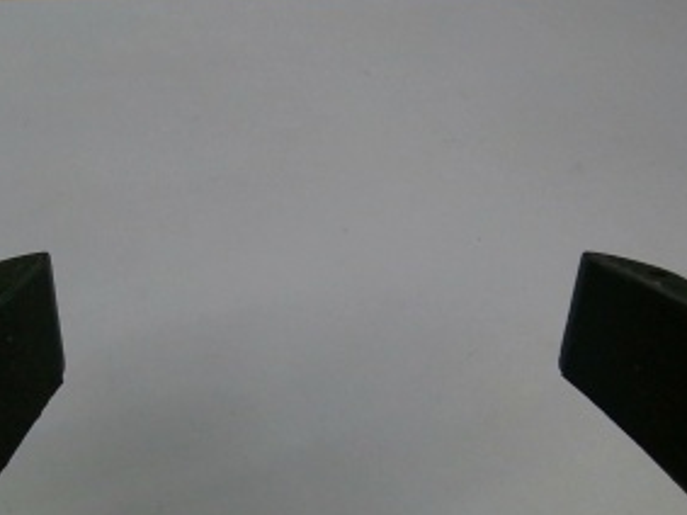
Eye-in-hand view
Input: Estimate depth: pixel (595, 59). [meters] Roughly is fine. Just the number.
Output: 0.42
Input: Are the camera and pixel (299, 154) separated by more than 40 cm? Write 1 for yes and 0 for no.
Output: 0
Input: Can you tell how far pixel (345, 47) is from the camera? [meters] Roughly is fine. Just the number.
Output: 0.35
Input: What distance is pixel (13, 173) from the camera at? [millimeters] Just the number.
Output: 226
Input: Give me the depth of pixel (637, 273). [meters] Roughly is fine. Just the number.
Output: 0.09
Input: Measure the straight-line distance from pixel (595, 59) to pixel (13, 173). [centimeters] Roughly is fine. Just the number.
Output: 40
